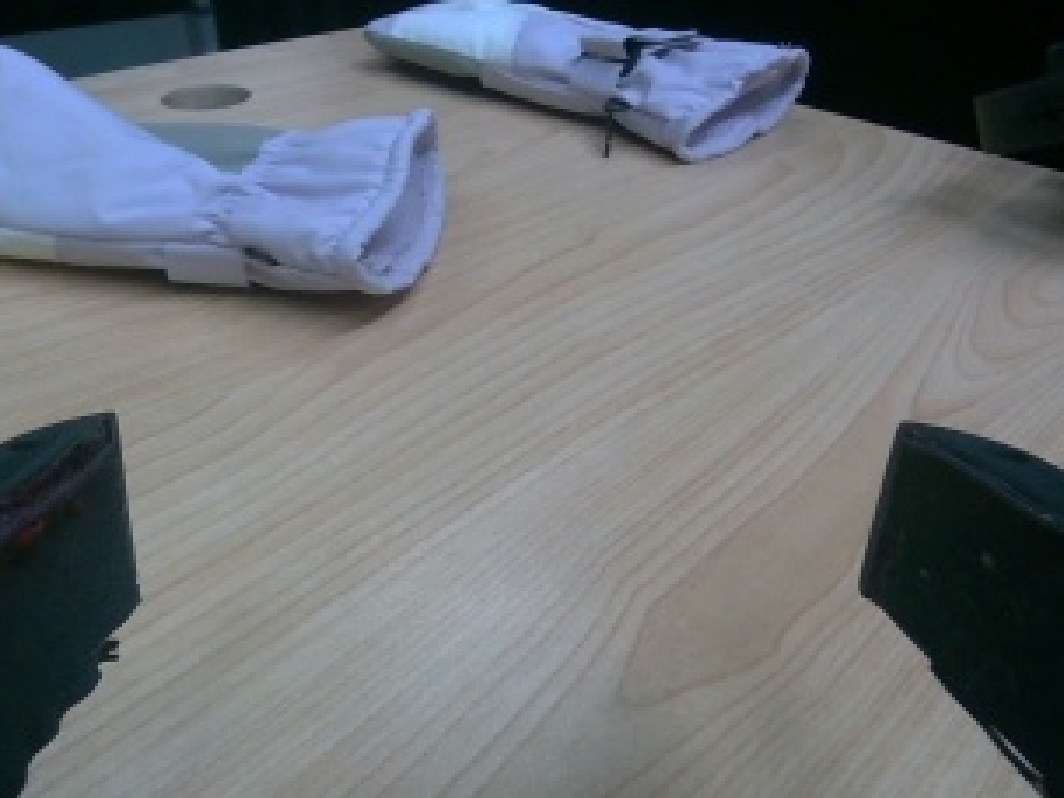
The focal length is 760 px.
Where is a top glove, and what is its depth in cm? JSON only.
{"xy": [698, 92], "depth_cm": 34.3}
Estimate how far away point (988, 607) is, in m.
0.073
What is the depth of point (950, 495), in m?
0.078
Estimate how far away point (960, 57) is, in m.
0.415
